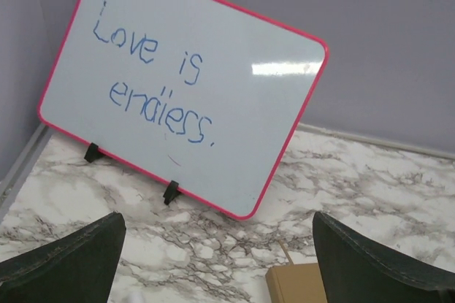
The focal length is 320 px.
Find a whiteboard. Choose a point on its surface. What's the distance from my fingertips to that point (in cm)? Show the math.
Where the fingertips would meet: at (217, 219), depth ≈ 14.9 cm
Whiteboard: at (181, 83), depth ≈ 50.3 cm
Forward = object depth − fingertip depth = 50.3 − 14.9 = 35.4 cm
Right of the fingertips ≈ -7.5 cm
Down from the fingertips ≈ -17.0 cm
Straight-line distance = √(forward² + right² + down²) = √(35.4² + (-7.5)² + (-17.0)²) = 40.0 cm
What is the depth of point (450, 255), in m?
0.589
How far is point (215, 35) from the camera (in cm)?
49.0
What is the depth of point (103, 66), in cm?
52.3
